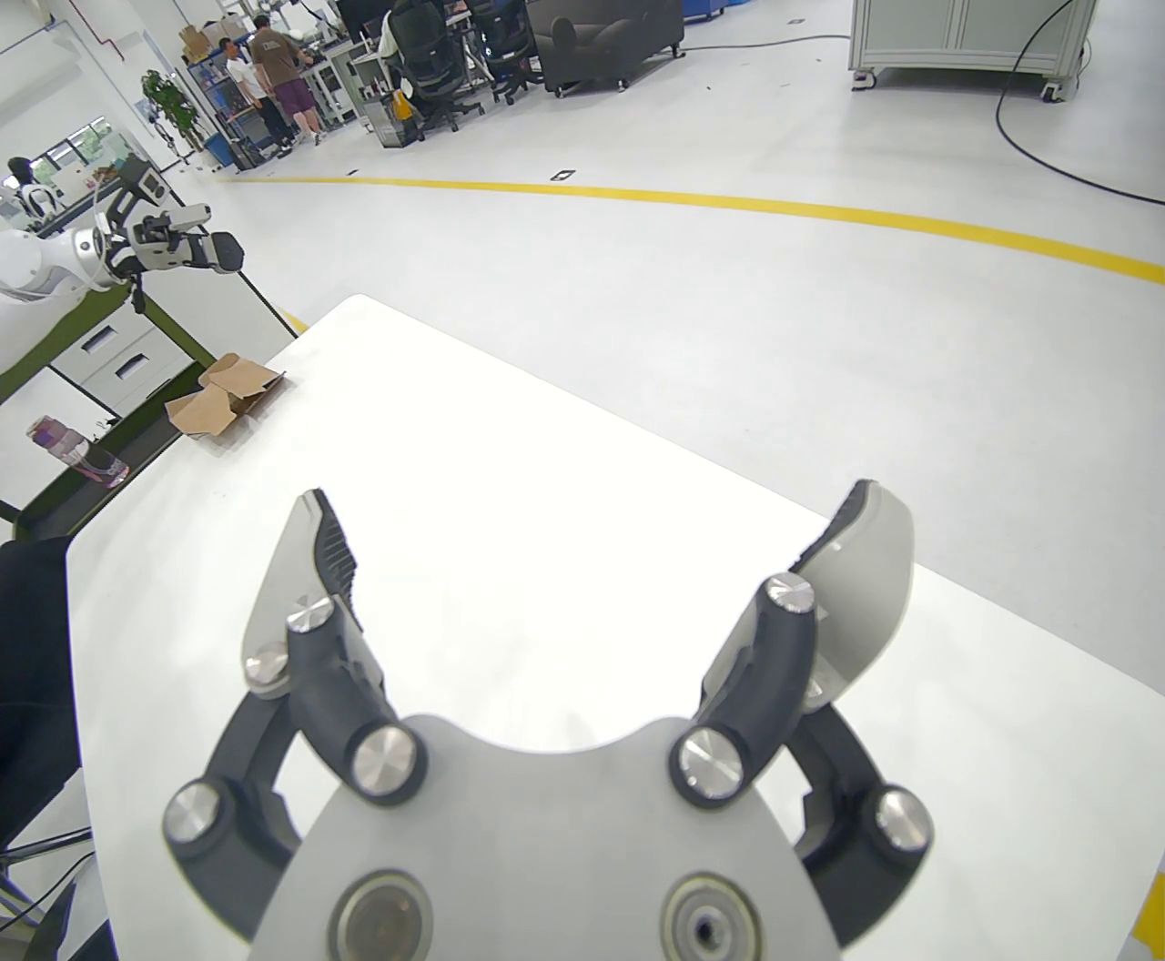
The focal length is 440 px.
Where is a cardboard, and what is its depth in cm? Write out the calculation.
Pixel: (232, 381)
Edge pixels: (180, 429), (257, 364)
Span in the image = sqrt((257 - 180)^2 + (429 - 364)^2) = 101 px
True span: about 13.3 cm
Distance = focal length * true span / span in the image = 440 * 13.3 / 101 = 57.9 cm
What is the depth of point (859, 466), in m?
0.967
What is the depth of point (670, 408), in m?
1.209
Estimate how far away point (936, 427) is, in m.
0.969
